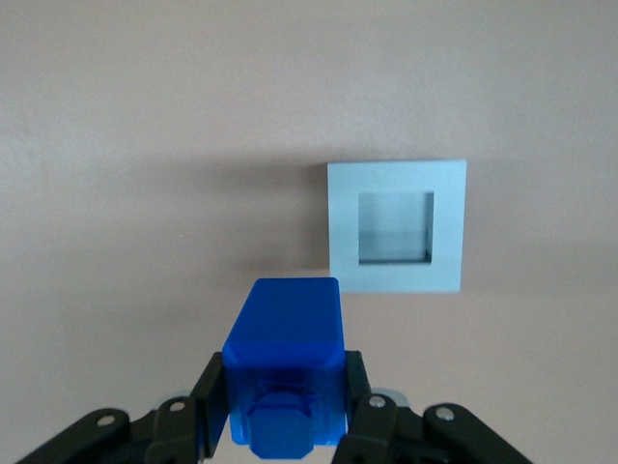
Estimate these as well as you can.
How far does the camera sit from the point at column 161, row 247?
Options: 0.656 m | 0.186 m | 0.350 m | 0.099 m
0.350 m
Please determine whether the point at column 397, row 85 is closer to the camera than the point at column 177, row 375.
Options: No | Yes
Yes
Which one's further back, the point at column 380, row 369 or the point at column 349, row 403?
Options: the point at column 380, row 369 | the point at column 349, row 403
the point at column 380, row 369
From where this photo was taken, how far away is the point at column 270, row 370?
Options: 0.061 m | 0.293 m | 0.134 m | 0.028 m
0.134 m
